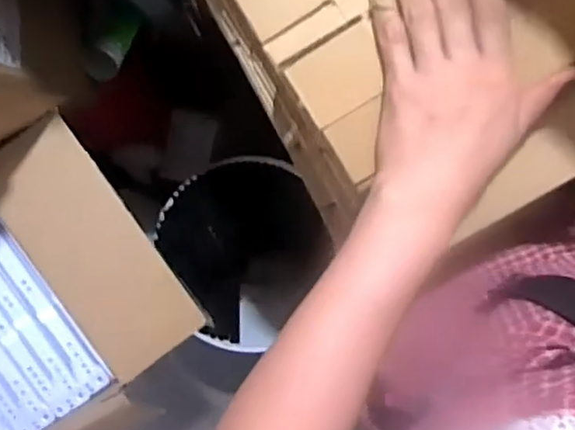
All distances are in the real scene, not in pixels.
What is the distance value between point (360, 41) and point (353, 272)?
0.515 ft

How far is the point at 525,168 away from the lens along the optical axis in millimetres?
495

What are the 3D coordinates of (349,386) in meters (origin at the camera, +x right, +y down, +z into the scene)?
(0.036, 0.104, 0.386)

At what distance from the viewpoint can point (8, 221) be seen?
2.288 feet

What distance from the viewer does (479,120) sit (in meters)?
0.410

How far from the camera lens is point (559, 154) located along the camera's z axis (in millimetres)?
497

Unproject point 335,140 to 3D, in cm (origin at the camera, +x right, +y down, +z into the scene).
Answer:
(3.2, -5.2, 44.1)

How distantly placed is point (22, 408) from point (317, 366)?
1.755ft

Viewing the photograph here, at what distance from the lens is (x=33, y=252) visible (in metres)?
0.719

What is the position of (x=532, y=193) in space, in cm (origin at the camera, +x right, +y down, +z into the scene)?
(18.4, -1.7, 49.9)

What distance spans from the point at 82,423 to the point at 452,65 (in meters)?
0.613

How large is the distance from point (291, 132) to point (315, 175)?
42mm

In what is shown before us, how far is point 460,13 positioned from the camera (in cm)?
40.6

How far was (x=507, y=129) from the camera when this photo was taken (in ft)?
1.367

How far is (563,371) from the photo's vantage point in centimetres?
34.0

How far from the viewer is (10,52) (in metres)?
0.552

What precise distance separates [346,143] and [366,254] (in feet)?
0.283
